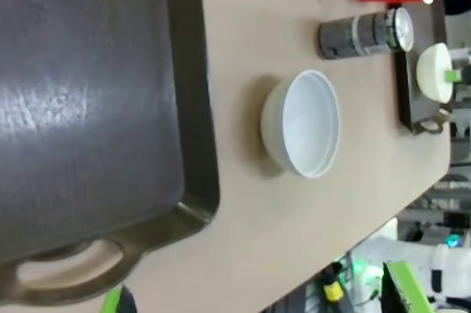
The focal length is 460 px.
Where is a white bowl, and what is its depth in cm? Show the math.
Pixel: (301, 110)
Edges: (299, 73), (299, 173)
Span in the image = 173 - 73 = 100 px
Actual span ≈ 10.4 cm
Distance from the camera = focal length × actual span / span in the image = 460 × 10.4 / 100 = 47.8 cm
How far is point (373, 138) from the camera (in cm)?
66.3
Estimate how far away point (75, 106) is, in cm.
32.3
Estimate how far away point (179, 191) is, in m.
0.40
